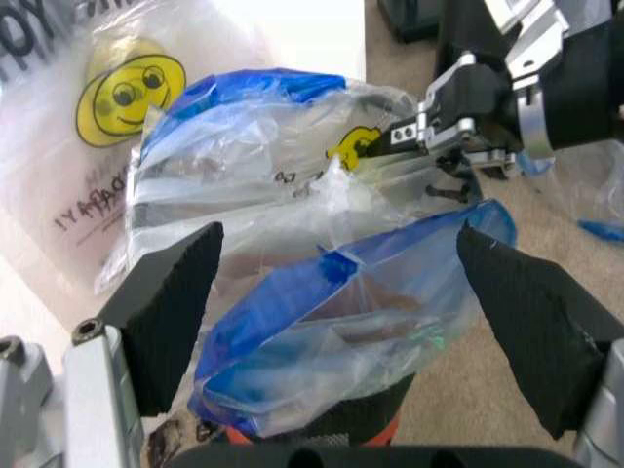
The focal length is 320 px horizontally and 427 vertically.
Which sits in front relative to the camera, the surface at 22,327 or the surface at 187,151?
Answer: the surface at 187,151
In this picture, how far from the camera is the surface at 327,90?
Answer: 26.0 centimeters
How far is the surface at 110,164 to the surface at 187,151?
Answer: 21.6 centimeters
Please give distance of the surface at 410,19 from the surface at 327,90.
Answer: 101.1 centimeters
Tell me how far into the scene the surface at 410,19 sits, measured from the camera.
Answer: 109.2 centimeters
What's the distance between the surface at 22,327 and the surface at 82,259?
Answer: 10.9 centimeters
How far away does the surface at 130,109 sit from the point where this was shot?
Answer: 36.5 centimeters
Camera-to-surface at 82,259 range?
Answer: 36.5 centimeters
